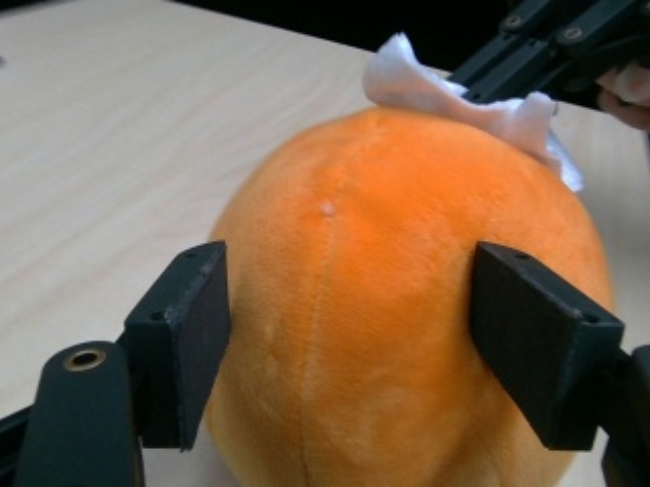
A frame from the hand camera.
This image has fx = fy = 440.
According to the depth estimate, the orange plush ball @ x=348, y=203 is 92 mm from the camera.
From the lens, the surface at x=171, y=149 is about 281 mm away.
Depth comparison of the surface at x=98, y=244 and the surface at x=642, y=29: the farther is the surface at x=98, y=244.
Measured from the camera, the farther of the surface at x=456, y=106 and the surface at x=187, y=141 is the surface at x=187, y=141.
